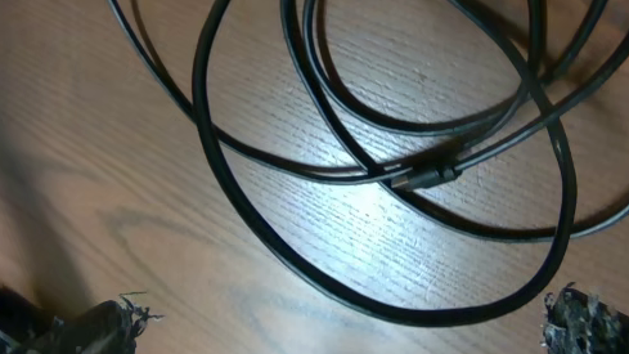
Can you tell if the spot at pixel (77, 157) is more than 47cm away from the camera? Nope
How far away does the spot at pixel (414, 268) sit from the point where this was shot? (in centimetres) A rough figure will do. It's 22cm away.
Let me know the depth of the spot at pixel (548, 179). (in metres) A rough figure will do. The spot at pixel (548, 179) sits about 0.18m away.
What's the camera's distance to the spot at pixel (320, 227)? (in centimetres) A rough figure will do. Looks like 24cm.
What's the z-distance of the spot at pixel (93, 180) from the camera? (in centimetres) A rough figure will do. Depth: 30cm.
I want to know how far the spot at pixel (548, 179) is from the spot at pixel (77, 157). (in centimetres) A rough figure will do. Around 29cm.
